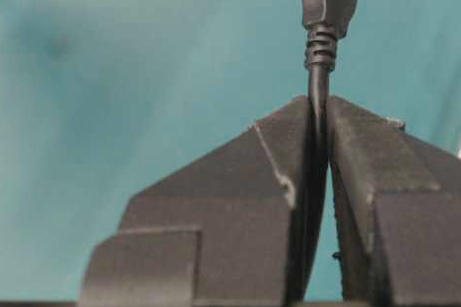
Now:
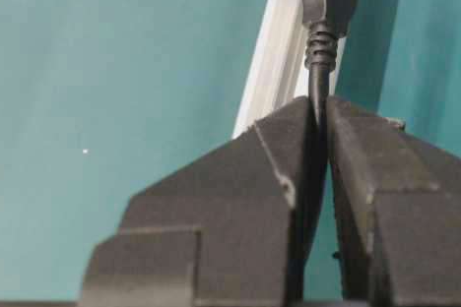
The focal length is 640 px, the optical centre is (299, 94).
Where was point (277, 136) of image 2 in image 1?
on the gripper
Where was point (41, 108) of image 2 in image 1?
hidden
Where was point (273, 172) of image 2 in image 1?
on the gripper
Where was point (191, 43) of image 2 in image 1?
hidden
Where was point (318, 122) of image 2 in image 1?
moved
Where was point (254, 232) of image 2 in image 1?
on the gripper
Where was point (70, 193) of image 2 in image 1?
out of view
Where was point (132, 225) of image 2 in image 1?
on the gripper
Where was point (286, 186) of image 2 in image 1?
on the gripper
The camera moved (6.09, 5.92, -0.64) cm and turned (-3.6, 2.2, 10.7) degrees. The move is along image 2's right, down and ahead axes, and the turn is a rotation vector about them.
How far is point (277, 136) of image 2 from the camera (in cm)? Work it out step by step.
Match in image 1: it moves with the camera, so can't triangulate
Depth: about 12.1 cm
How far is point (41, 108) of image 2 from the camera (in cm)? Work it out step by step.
Match in image 1: hidden, so can't triangulate
Depth: about 23.0 cm
